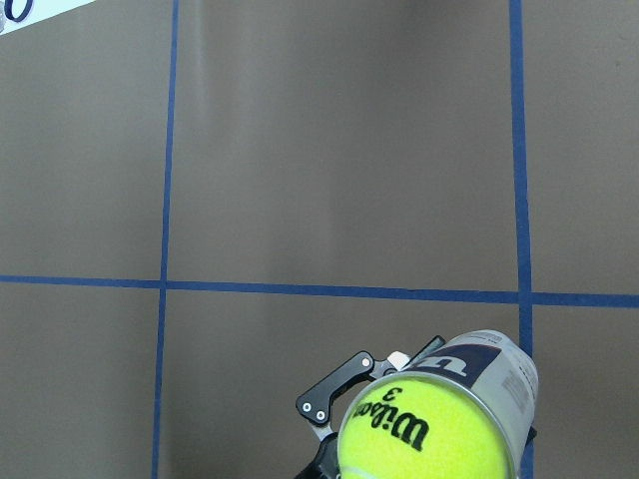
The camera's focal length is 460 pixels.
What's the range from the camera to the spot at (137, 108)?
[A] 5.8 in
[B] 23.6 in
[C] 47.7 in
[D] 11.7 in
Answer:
B
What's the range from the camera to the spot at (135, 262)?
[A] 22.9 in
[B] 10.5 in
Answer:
A
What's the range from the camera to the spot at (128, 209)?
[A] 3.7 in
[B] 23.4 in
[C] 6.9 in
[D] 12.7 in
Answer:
B
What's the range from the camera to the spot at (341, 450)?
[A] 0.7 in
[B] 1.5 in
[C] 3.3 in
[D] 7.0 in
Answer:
D
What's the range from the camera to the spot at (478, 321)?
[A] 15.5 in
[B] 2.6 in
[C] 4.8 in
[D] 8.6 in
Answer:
A
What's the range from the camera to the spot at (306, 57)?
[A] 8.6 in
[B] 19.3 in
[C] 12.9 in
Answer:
B
